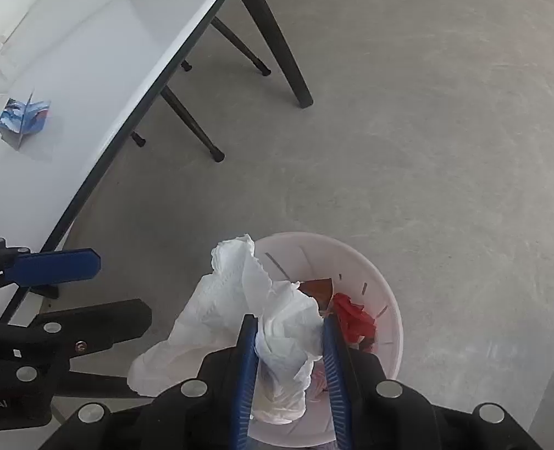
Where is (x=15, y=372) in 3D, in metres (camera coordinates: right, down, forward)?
(-0.082, 0.044, 0.074)

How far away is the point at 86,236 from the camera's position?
1.264 metres

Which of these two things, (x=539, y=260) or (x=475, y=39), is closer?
(x=539, y=260)

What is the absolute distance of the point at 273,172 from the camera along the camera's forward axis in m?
1.078

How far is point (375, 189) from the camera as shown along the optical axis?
0.956 metres

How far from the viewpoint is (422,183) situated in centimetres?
91.9

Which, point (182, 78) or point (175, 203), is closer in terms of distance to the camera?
point (175, 203)

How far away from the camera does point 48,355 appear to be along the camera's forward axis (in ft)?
0.311

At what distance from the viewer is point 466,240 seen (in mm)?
824

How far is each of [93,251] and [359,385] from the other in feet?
0.551

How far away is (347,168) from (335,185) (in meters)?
0.066

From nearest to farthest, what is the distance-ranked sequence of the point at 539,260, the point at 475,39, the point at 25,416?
the point at 25,416 < the point at 539,260 < the point at 475,39

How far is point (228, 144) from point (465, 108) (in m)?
0.828

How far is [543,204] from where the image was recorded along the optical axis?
2.554 feet

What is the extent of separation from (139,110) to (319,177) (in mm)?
804

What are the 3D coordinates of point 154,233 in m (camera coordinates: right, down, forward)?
(-0.433, 0.026, 1.149)

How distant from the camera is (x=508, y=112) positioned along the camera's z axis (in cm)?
90.6

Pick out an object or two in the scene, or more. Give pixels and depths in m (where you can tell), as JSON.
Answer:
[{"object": "crumpled white tissue", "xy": [256, 296]}, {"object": "white table", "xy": [114, 43], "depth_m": 0.312}]
